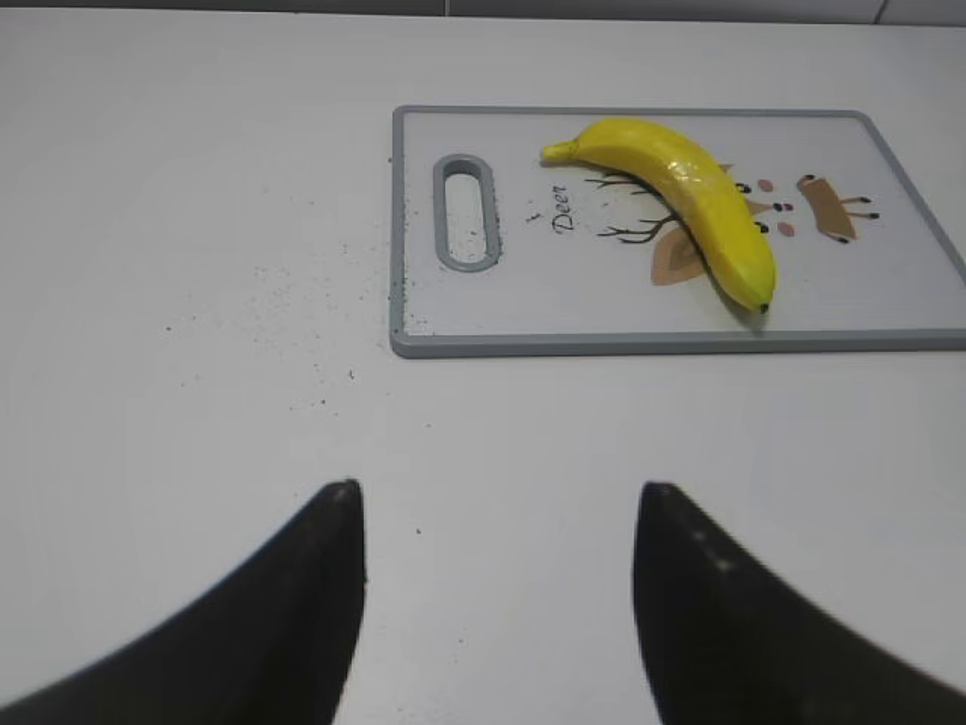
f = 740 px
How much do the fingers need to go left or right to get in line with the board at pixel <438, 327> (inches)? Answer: It's 1.2 in left.
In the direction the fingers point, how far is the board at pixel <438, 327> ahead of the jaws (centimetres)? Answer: About 29.6 cm, forward only.
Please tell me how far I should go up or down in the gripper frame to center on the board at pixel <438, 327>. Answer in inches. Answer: Move the gripper 2.6 in down.
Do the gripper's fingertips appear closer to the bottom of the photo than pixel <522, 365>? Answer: Yes.
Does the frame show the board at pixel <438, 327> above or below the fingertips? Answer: The board at pixel <438, 327> appears above the fingertips in the frame.
